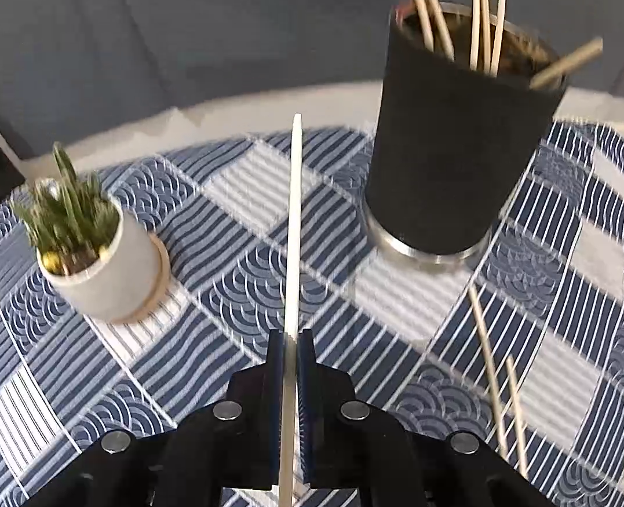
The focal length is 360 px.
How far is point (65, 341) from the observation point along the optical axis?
229mm

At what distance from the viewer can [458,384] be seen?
21.8 cm

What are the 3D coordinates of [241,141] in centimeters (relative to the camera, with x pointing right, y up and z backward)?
(-6.7, 10.9, -32.9)

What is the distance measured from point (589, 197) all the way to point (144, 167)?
468 millimetres

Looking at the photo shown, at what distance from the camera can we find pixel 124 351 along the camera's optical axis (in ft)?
0.749

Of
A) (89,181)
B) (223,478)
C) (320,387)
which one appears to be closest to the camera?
(223,478)

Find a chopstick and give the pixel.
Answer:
[291,247]

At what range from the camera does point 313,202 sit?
0.293m

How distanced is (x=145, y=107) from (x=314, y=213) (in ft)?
0.769

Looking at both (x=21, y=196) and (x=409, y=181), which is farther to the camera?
(x=21, y=196)

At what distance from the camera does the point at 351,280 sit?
0.848ft

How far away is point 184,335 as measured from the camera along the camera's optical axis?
23.6 centimetres

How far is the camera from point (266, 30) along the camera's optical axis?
299 millimetres

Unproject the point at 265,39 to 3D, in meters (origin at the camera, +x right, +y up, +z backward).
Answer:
(-0.043, 0.213, -0.308)

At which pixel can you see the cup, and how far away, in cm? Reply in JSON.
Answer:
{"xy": [451, 148], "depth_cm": 17.2}

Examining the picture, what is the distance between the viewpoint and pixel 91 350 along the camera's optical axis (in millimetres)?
226

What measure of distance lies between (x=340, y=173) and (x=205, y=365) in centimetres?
19.5

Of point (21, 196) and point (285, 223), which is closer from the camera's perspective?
point (285, 223)

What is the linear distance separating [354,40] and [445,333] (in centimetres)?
29.5
